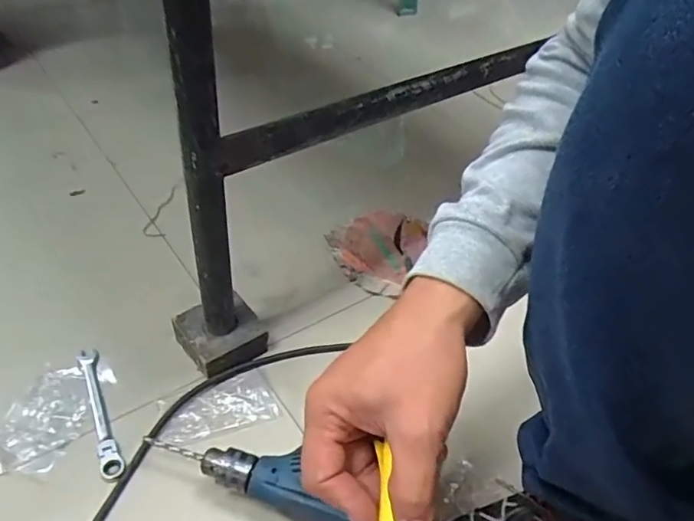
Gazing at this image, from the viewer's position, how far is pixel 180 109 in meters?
0.408

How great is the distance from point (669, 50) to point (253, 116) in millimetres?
1333

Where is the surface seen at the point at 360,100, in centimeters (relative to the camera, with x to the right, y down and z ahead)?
(1.3, -15.3, 52.6)

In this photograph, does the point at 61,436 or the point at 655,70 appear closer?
the point at 655,70

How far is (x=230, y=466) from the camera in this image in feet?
1.561

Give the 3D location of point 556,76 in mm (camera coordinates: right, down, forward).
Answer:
(130, -114, 341)

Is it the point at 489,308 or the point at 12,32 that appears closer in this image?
the point at 489,308

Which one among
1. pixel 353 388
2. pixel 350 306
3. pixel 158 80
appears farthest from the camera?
pixel 158 80

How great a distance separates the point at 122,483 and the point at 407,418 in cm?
35.1

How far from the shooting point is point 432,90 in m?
0.584

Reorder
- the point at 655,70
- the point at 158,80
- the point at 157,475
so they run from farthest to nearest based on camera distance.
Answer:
the point at 158,80 > the point at 157,475 > the point at 655,70

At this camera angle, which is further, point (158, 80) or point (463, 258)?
point (158, 80)

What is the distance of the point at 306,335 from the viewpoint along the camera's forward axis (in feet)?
2.111

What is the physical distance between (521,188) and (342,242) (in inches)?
17.50

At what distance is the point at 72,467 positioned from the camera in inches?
19.50

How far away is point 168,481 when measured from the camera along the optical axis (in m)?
0.505

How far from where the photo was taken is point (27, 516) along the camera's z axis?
0.462 meters

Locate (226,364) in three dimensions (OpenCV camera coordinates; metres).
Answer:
(-0.128, 0.110, 0.583)

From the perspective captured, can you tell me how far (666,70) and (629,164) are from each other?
33 mm

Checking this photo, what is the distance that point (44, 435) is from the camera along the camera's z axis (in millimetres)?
521

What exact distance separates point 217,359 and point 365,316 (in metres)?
0.188

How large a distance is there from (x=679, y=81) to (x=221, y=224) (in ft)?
1.312

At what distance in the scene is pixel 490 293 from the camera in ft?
0.991
